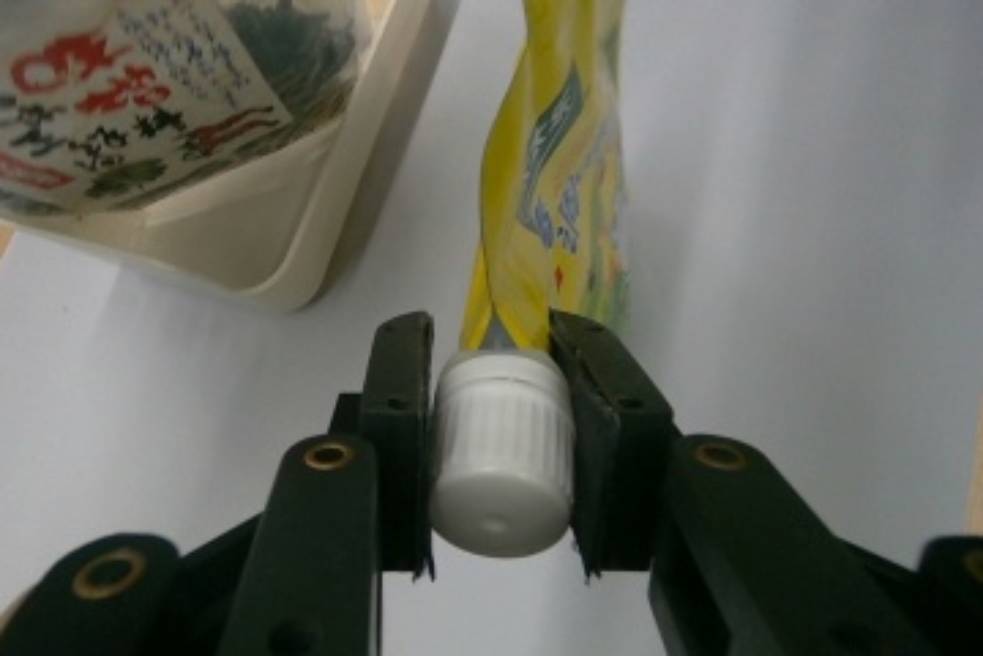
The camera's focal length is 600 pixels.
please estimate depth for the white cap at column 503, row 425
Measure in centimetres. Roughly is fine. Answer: 8 cm
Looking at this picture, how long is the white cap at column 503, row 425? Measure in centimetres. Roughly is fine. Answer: 3 cm
